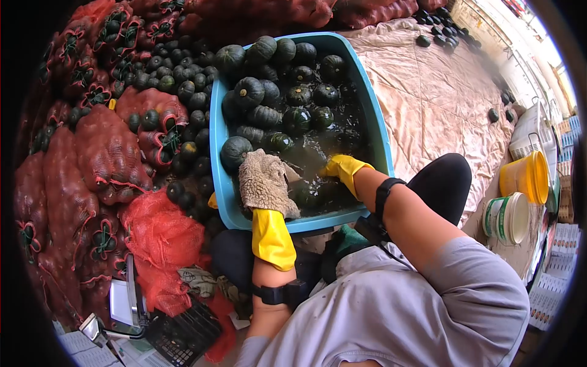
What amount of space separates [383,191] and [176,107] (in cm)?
89.3

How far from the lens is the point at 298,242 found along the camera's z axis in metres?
0.721

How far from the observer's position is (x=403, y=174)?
27.74 inches

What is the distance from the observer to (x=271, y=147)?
0.528 metres

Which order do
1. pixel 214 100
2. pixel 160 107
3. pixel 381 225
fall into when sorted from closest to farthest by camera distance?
pixel 381 225 < pixel 214 100 < pixel 160 107

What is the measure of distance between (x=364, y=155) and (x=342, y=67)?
0.287 m

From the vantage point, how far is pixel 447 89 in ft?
2.371

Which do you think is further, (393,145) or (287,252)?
(393,145)

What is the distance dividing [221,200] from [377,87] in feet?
2.601

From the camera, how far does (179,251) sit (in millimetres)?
610

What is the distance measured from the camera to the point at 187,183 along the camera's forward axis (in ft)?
2.577

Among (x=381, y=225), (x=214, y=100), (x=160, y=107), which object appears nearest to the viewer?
(x=381, y=225)

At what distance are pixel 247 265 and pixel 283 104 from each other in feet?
1.490

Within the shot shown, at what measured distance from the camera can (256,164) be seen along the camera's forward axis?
14.94 inches

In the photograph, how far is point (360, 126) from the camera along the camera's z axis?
0.506 m

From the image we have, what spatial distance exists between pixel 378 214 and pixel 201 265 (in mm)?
742

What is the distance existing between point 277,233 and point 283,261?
55 mm

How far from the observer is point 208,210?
704 millimetres

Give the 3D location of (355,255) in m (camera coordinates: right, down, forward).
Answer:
(0.122, 0.164, 0.375)

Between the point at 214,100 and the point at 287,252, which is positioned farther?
the point at 214,100

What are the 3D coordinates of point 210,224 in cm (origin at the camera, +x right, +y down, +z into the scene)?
(-37.1, 18.2, 70.5)

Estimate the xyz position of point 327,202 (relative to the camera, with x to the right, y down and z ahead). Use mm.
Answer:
(77, 61, 511)
